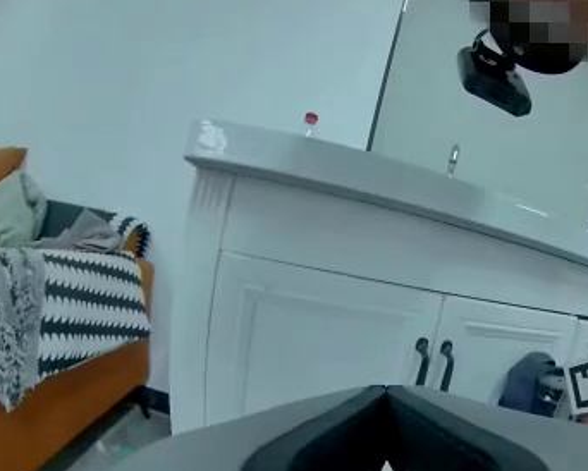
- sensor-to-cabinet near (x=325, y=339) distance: 29.9cm
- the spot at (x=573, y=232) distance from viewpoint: 23.0cm
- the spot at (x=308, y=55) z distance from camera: 80.7cm
